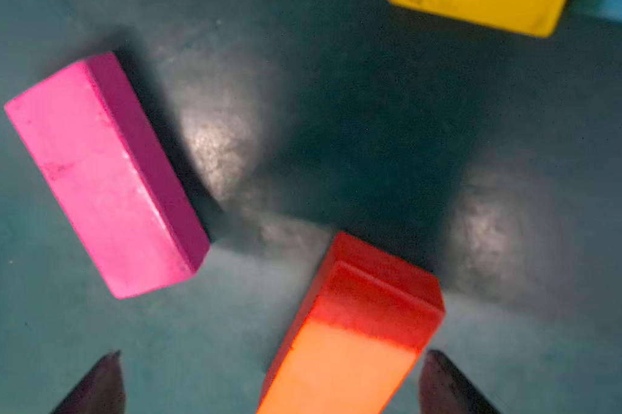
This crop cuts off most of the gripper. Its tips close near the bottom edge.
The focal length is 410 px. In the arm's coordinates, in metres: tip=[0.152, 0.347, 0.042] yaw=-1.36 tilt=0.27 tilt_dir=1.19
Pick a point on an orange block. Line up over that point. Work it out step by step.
Orange block: pixel (365, 326)
Spot straight below the gripper: (287, 300)
Gap right in the image: about 0.023 m
Gap up in the image: about 0.006 m, ignoring height (the point only appears below the landing spot because of the viewpoint)
Image right, in the arm's axes = (cos(yaw), sin(yaw)) = (cos(-1.36), sin(-1.36)) = (0.209, -0.978)
Image up, in the arm's axes = (-sin(yaw), cos(yaw)) = (0.978, 0.209)
Move = gap right * image right + gap up * image up = 0.023 * (0.209, -0.978) + 0.006 * (0.978, 0.209) = (0.011, -0.021) m
Target = tip + move = (0.152, 0.347) + (0.011, -0.021) = (0.163, 0.326) m
Distance to move = sqrt(0.011^2 + (-0.021)^2) = 0.024 m
Lined up before the move (within 0.02 m)? 0.024 >= 0.02, so no
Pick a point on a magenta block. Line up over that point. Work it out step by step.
Magenta block: pixel (80, 122)
Spot straight below the gripper: (287, 300)
Gap right in the image: about -0.051 m
Gap up in the image: about 0.053 m
Image right, in the arm's axes = (cos(yaw), sin(yaw)) = (cos(-1.36), sin(-1.36)) = (0.209, -0.978)
Image up, in the arm's axes = (-sin(yaw), cos(yaw)) = (0.978, 0.209)
Move = gap right * image right + gap up * image up = -0.051 * (0.209, -0.978) + 0.053 * (0.978, 0.209) = (0.041, 0.061) m
Target = tip + move = (0.152, 0.347) + (0.041, 0.061) = (0.193, 0.408) m
Distance to move = sqrt(0.041^2 + 0.061^2) = 0.073 m
Lined up before the move (within 0.02 m)? 0.073 >= 0.02, so no
